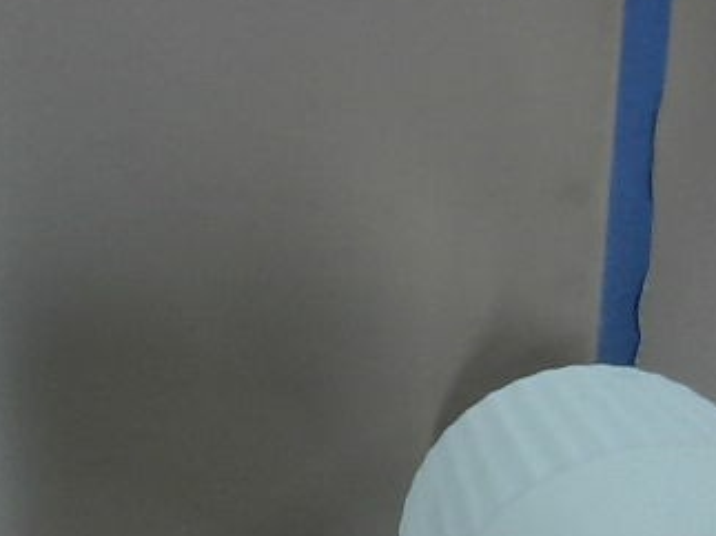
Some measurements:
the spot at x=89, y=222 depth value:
218 millimetres
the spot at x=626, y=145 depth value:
222 millimetres
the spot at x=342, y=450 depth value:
226 millimetres
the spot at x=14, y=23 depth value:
213 millimetres
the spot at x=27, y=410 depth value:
222 millimetres
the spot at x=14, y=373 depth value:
221 millimetres
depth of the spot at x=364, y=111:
218 millimetres
